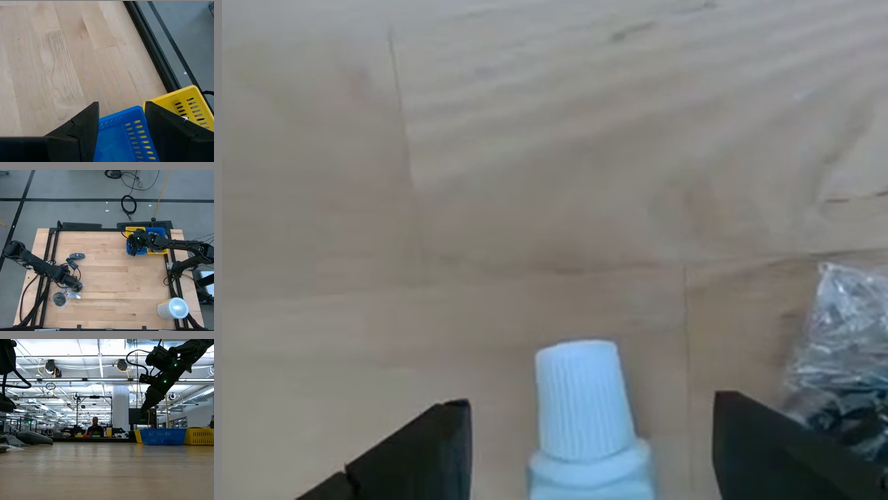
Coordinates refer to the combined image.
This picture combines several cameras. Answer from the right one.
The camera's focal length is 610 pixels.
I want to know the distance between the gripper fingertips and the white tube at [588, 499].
15 mm.
